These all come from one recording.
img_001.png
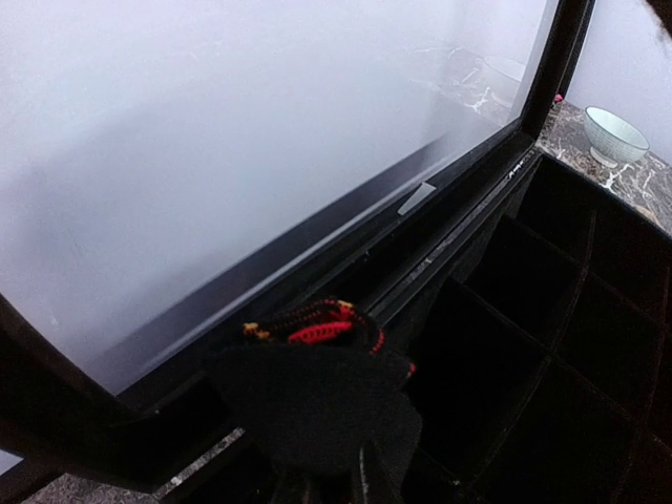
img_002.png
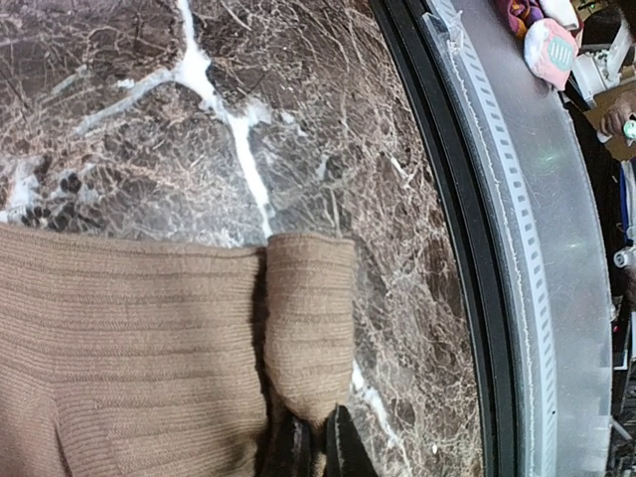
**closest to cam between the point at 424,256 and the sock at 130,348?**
That's the sock at 130,348.

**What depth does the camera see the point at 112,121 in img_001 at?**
The camera is 9.0 centimetres from the point at 112,121 in img_001.

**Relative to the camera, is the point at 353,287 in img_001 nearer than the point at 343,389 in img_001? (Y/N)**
N.

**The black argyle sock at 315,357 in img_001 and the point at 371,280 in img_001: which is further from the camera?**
I think the point at 371,280 in img_001.

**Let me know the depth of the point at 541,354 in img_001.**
Roughly 16.4 centimetres.

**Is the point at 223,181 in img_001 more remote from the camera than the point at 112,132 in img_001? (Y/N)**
Y.

